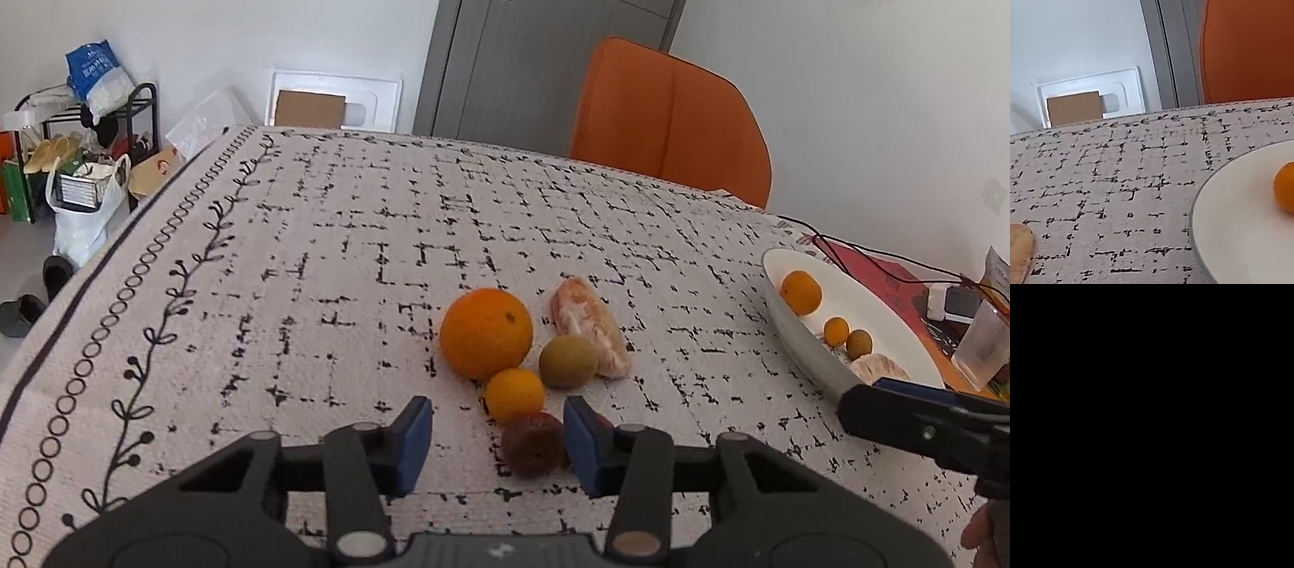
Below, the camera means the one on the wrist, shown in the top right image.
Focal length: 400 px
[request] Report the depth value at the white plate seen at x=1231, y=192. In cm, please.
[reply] 27.0
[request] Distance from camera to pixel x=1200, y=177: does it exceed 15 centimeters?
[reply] Yes
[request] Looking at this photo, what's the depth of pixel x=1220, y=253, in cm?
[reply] 21.6
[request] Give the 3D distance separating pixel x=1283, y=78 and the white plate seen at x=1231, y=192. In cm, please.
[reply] 52.8
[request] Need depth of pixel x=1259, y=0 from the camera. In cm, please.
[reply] 72.9
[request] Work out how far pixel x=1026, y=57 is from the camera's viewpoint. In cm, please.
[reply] 172.9
